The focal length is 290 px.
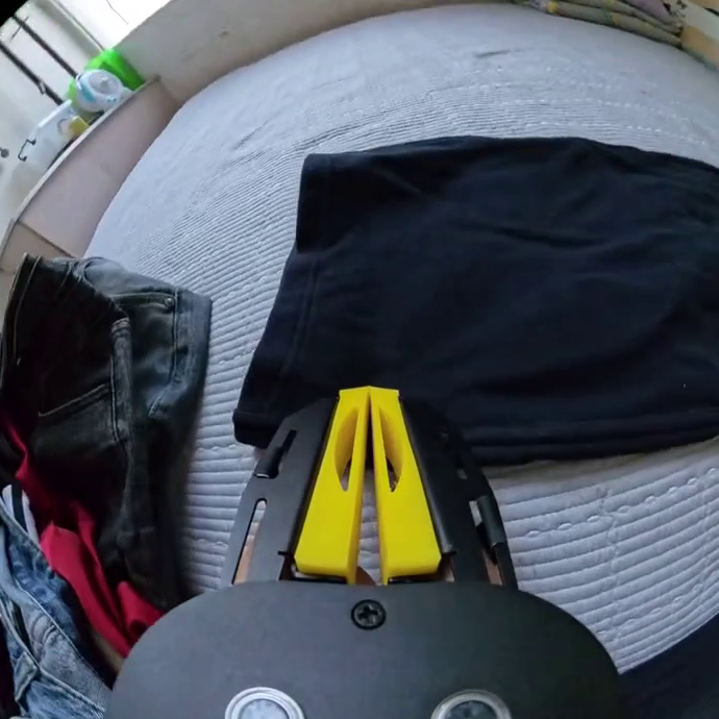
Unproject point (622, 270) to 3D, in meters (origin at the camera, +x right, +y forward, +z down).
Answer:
(0.173, 0.143, -0.064)

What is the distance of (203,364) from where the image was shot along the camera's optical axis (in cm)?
23.8

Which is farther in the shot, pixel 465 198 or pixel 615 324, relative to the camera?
pixel 465 198

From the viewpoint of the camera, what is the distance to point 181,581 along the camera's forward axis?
0.17 m

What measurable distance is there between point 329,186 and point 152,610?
1.119ft

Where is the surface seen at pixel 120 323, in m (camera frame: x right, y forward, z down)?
(-0.205, 0.204, -0.035)

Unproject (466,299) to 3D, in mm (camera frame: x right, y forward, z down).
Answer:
(66, 175, -38)

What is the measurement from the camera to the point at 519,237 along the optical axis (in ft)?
0.58

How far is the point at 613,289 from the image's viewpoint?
14.1 cm

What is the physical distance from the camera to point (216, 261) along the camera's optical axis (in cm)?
29.7

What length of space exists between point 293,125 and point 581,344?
0.51m

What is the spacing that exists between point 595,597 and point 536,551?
0.05 meters

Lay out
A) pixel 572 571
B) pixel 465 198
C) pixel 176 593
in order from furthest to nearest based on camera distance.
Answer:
pixel 465 198 → pixel 176 593 → pixel 572 571

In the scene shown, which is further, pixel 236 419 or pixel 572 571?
pixel 236 419

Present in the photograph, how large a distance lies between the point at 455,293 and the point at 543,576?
176 mm

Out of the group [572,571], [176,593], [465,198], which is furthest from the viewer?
[465,198]

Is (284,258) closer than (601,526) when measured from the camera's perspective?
No

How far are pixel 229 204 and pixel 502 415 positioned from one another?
1.288 ft

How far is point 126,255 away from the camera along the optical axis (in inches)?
16.33

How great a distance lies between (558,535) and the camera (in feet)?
0.38

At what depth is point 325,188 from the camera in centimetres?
22.6

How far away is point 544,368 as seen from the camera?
0.14 meters

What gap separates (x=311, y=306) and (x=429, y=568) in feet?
0.59
